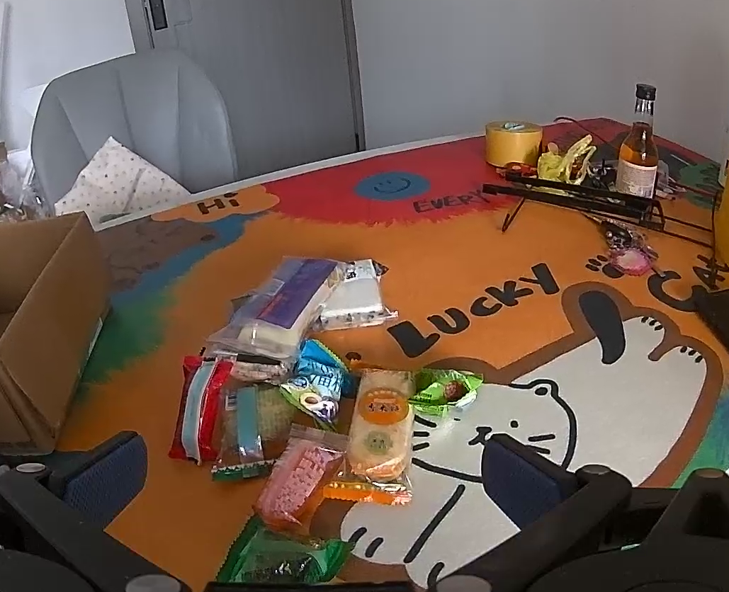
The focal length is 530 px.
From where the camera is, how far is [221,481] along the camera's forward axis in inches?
12.28

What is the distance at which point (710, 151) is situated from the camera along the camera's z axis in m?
0.766

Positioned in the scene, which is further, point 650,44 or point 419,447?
point 650,44

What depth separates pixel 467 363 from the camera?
0.391 meters

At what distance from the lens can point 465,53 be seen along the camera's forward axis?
1.392 m

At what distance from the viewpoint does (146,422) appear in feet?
1.165

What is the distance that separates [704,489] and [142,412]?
37.1cm

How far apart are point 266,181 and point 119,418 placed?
435 millimetres

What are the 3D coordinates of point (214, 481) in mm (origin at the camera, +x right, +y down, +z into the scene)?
(-94, 118, 312)

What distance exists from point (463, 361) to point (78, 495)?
0.330 m

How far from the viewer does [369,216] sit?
59.8 centimetres

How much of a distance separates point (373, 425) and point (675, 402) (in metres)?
0.226

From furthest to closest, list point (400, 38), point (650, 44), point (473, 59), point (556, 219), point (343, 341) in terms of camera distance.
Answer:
point (400, 38) > point (473, 59) > point (650, 44) > point (556, 219) > point (343, 341)

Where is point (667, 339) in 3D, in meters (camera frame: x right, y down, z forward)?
(0.256, 0.034, 0.394)

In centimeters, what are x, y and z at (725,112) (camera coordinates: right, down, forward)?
(62.1, -31.0, 70.9)

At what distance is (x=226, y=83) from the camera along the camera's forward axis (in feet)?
6.445

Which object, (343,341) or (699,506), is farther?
(343,341)

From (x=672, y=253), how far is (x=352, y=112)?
76.40 inches

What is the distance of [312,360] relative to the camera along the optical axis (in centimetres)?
35.5

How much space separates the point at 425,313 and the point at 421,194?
0.239 meters

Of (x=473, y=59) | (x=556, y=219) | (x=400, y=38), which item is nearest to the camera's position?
(x=556, y=219)

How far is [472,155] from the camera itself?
0.743 meters

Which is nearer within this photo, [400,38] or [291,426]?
[291,426]
